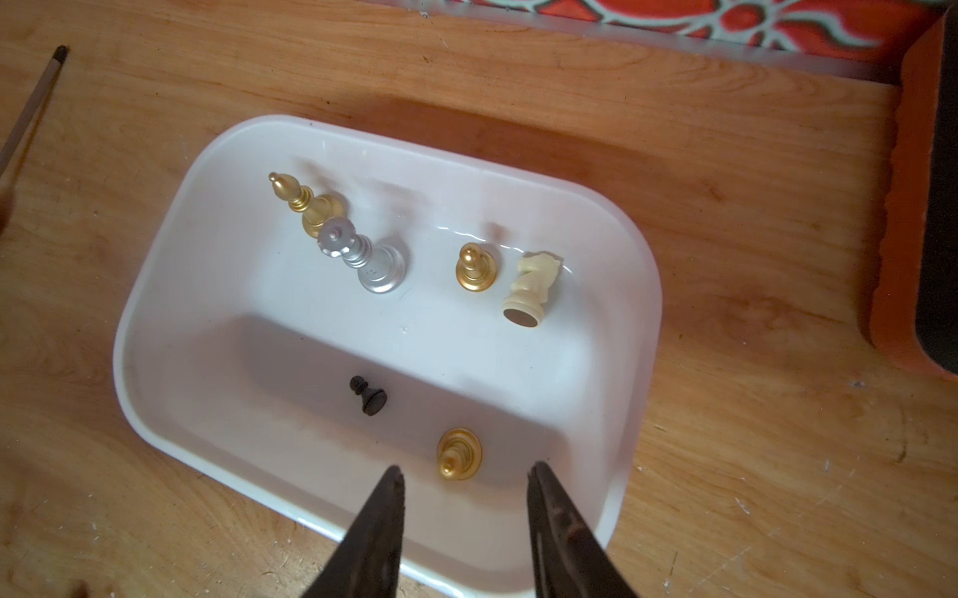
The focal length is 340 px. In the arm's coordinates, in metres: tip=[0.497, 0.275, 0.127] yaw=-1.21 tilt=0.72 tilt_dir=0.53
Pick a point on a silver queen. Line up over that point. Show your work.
Silver queen: at (363, 256)
Where the gripper would land: (495, 431)
Offset right in the image ≈ -0.066 m
Offset up in the image ≈ 0.086 m
Image right, in the arm's axes = (cos(yaw), sin(yaw)) = (cos(-1.21), sin(-1.21)) = (0.353, -0.936)
Image up, in the arm's axes = (-sin(yaw), cos(yaw)) = (0.936, 0.353)
Move = offset right * image right + offset up * image up = -0.066 * (0.353, -0.936) + 0.086 * (0.936, 0.353) = (0.057, 0.092) m
Goal = tip + move = (0.497, 0.275) + (0.057, 0.092) = (0.554, 0.367) m
Length of the move = sqrt(0.057^2 + 0.092^2) = 0.108 m
Lined up before moving (within 0.02 m)? 0.108 >= 0.02, so no
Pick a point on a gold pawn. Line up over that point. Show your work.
Gold pawn: at (475, 269)
Where the gripper would land: (495, 431)
Offset right in the image ≈ -0.010 m
Offset up in the image ≈ 0.086 m
Image right, in the arm's axes = (cos(yaw), sin(yaw)) = (cos(-1.21), sin(-1.21)) = (0.353, -0.936)
Image up, in the arm's axes = (-sin(yaw), cos(yaw)) = (0.936, 0.353)
Move = offset right * image right + offset up * image up = -0.010 * (0.353, -0.936) + 0.086 * (0.936, 0.353) = (0.077, 0.040) m
Goal = tip + move = (0.497, 0.275) + (0.077, 0.040) = (0.574, 0.315) m
Length of the move = sqrt(0.077^2 + 0.040^2) = 0.087 m
Lined up before moving (within 0.02 m)? 0.087 >= 0.02, so no
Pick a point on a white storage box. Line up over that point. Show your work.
White storage box: at (154, 289)
Where the gripper would land: (495, 431)
Offset right in the image ≈ -0.176 m
Offset up in the image ≈ 0.068 m
Image right, in the arm's axes = (cos(yaw), sin(yaw)) = (cos(-1.21), sin(-1.21)) = (0.353, -0.936)
Image up, in the arm's axes = (-sin(yaw), cos(yaw)) = (0.936, 0.353)
Move = offset right * image right + offset up * image up = -0.176 * (0.353, -0.936) + 0.068 * (0.936, 0.353) = (0.002, 0.189) m
Goal = tip + move = (0.497, 0.275) + (0.002, 0.189) = (0.499, 0.464) m
Length of the move = sqrt(0.002^2 + 0.189^2) = 0.189 m
Lined up before moving (within 0.02 m)? 0.189 >= 0.02, so no
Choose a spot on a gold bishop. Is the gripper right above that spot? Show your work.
Gold bishop: at (305, 201)
Where the gripper would land: (495, 431)
Offset right in the image ≈ -0.112 m
Offset up in the image ≈ 0.125 m
Image right, in the arm's axes = (cos(yaw), sin(yaw)) = (cos(-1.21), sin(-1.21)) = (0.353, -0.936)
Image up, in the arm's axes = (-sin(yaw), cos(yaw)) = (0.936, 0.353)
Move = offset right * image right + offset up * image up = -0.112 * (0.353, -0.936) + 0.125 * (0.936, 0.353) = (0.077, 0.149) m
Goal = tip + move = (0.497, 0.275) + (0.077, 0.149) = (0.574, 0.424) m
Length of the move = sqrt(0.077^2 + 0.149^2) = 0.168 m
Lined up (within 0.02 m)? 0.168 >= 0.02, so no
